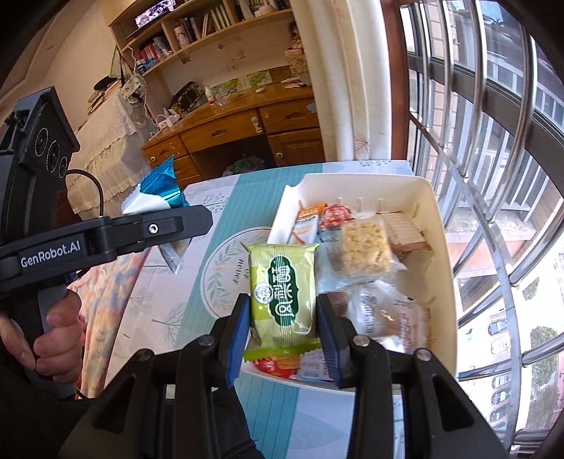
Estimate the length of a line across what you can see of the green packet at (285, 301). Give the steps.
Physical span ≈ 3.4 cm
Edge pixels: (250, 302), (315, 301)
Span in the image = √((315 − 250)² + (302 − 301)²) = 65 px
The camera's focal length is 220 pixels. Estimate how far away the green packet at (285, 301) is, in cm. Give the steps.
Depth = focal length × physical span ÷ span in the image = 220 × 3.4 ÷ 65 = 11.5 cm
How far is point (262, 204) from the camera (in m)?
0.485
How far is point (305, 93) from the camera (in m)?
0.792
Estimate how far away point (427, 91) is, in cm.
35.2
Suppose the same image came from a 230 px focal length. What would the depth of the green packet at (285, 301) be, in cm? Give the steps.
Depth = focal length × physical span ÷ span in the image = 230 × 3.4 ÷ 65 = 12.0 cm
